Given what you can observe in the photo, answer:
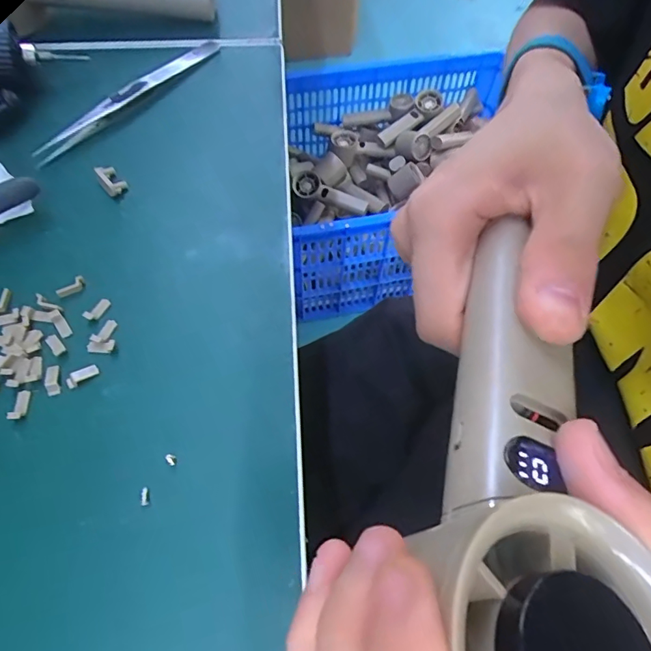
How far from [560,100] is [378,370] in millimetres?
182

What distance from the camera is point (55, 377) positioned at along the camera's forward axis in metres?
0.186

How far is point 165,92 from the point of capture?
0.882 feet

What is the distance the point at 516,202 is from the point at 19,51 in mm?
269

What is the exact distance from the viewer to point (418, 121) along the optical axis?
966 millimetres

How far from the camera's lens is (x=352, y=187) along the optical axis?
1.001 m

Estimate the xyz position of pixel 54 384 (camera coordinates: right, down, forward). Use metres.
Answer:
(-0.107, 0.023, 0.185)

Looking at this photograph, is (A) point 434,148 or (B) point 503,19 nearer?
(A) point 434,148

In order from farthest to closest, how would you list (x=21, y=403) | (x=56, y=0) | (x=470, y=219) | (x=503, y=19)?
1. (x=503, y=19)
2. (x=56, y=0)
3. (x=21, y=403)
4. (x=470, y=219)

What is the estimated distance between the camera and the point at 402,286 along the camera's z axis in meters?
0.970

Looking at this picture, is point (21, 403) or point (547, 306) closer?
point (547, 306)

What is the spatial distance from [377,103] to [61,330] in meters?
0.977

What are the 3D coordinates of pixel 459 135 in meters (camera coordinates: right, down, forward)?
(0.275, -0.391, 0.963)

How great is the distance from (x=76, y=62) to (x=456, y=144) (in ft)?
2.651

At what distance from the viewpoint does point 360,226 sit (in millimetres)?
772

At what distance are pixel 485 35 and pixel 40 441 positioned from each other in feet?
5.583

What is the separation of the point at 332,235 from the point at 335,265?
0.351 feet

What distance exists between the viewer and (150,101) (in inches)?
10.45

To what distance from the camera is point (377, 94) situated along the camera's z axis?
1.004 meters

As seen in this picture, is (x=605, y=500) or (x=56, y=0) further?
(x=56, y=0)

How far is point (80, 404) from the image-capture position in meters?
0.183

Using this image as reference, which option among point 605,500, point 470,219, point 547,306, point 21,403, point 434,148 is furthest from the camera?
point 434,148

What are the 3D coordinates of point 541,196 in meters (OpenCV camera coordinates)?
(0.071, -0.042, 0.154)
